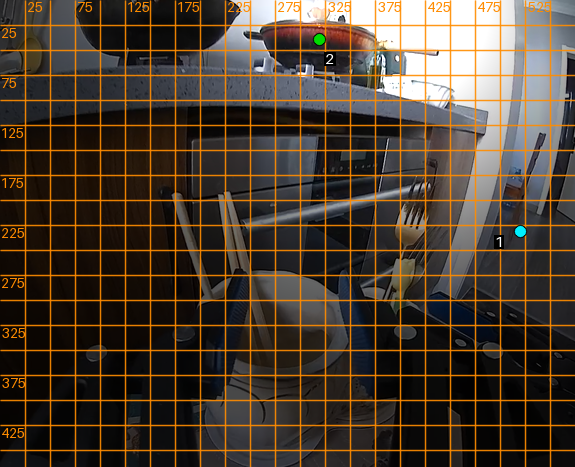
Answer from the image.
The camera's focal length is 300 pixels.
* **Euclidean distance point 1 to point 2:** 102 inches
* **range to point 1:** 82 inches
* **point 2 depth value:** 23 inches
